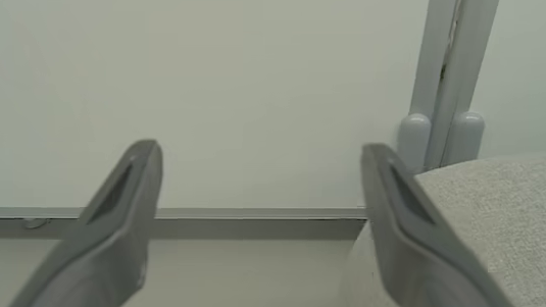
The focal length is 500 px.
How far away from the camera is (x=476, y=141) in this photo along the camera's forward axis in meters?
0.690

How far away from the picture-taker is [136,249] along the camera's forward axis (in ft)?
0.294

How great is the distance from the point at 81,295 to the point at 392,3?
584 mm

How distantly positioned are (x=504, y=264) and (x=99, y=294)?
10.78 inches

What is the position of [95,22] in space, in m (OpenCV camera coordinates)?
(-0.215, -0.159, 0.593)

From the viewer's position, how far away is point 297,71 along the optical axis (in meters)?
0.637

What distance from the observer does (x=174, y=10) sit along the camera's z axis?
1.934 ft

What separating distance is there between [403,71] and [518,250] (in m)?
0.378

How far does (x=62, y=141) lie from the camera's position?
0.676m

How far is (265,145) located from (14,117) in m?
0.343

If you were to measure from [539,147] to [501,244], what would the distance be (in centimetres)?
46.5

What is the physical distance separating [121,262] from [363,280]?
0.321m

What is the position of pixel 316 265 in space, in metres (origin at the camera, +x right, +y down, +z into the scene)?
(0.067, 0.172, 0.772)

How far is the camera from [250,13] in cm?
59.5

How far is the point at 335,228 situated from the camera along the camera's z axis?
33.14 inches

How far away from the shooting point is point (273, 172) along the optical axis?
2.346ft

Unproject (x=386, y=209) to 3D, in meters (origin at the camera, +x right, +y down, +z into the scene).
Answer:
(0.020, 0.010, 0.090)

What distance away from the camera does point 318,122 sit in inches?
26.63
